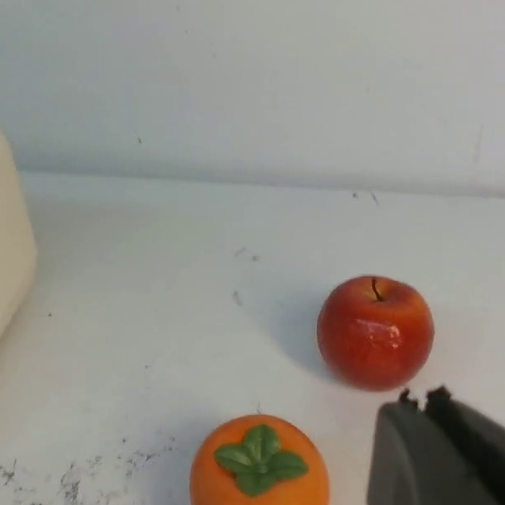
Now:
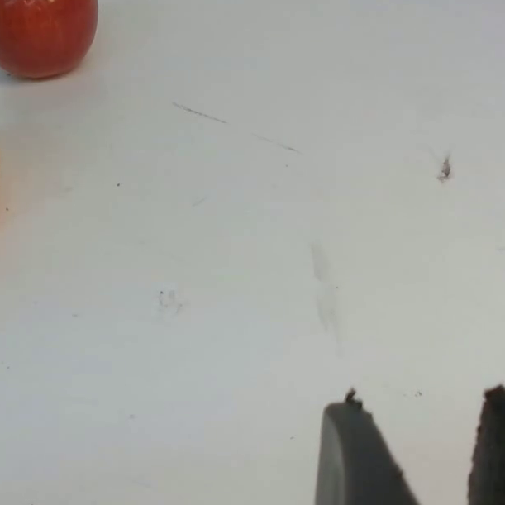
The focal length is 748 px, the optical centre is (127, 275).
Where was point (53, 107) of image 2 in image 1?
[372, 427]
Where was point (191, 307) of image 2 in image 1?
out of view
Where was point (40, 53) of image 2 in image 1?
[372, 379]
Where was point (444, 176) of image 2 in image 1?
out of view
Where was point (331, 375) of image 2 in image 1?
out of view
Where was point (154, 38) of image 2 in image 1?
[476, 370]
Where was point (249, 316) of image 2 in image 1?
out of view
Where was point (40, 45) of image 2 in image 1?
[375, 374]
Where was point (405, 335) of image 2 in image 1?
out of view
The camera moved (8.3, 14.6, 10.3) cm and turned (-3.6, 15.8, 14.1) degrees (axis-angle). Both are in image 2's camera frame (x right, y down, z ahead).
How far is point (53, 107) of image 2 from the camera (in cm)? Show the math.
In image 1: (372, 427)
Lens distortion: small
Corrected for the turn = (372, 427) rotated by (3.6, -15.8, -14.1) degrees = (180, 336)
Disparity in y = 336 - 107 = 229 px
Pixels from centre = 336 - 275 = 61 px
Depth = (focal length * move down - pixels from centre * move ahead) / disparity = (748 * 14.6 - 61 * 10.3) / 229 = (10920.8 - 628.3) / 229 = 10292.5 / 229 = 44.9 cm
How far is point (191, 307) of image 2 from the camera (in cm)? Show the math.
In image 1: out of view, so can't triangulate
Depth: about 31.5 cm
